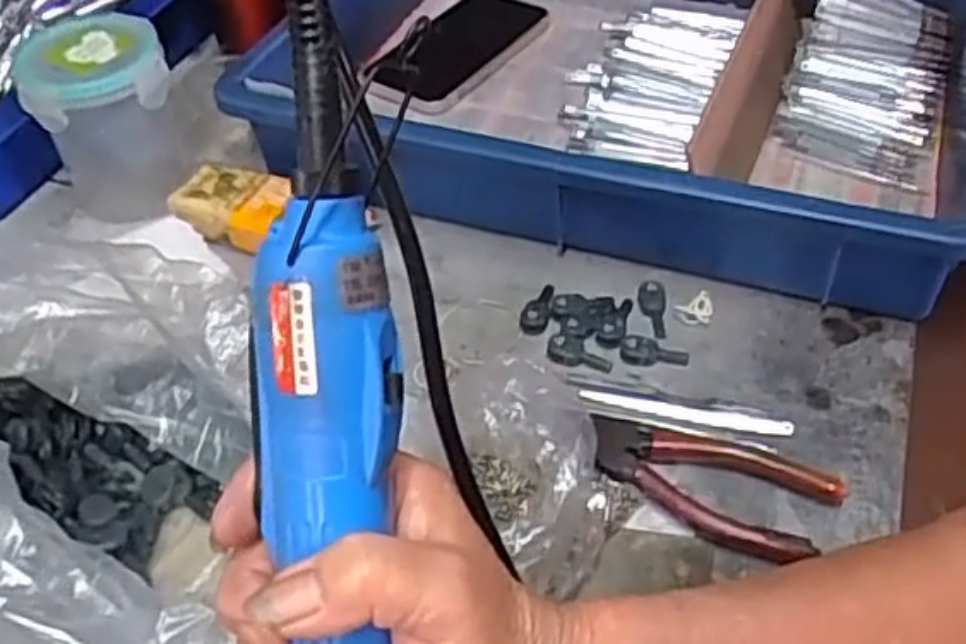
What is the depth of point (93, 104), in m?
0.545
